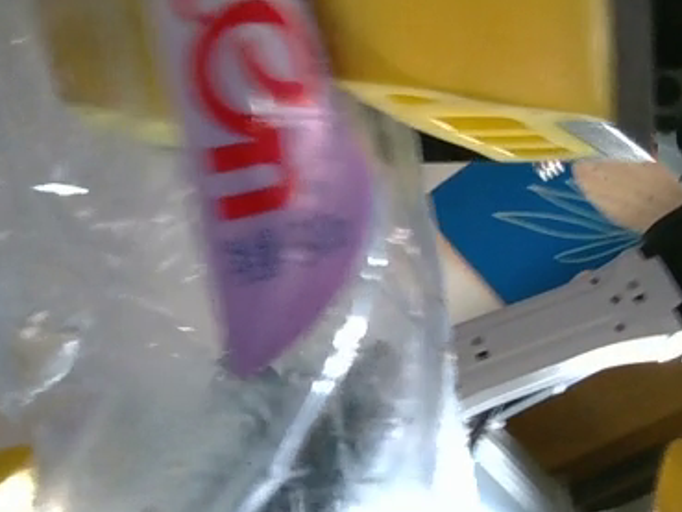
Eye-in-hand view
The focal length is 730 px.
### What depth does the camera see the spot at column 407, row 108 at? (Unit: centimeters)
roughly 7.9 centimeters

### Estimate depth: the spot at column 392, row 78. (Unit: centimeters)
roughly 7.2 centimeters

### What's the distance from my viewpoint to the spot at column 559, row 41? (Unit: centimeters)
roughly 7.5 centimeters

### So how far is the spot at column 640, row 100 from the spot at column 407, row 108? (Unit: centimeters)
roughly 3.3 centimeters

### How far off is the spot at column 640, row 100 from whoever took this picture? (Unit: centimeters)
roughly 9.0 centimeters

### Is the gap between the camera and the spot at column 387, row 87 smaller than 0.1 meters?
yes

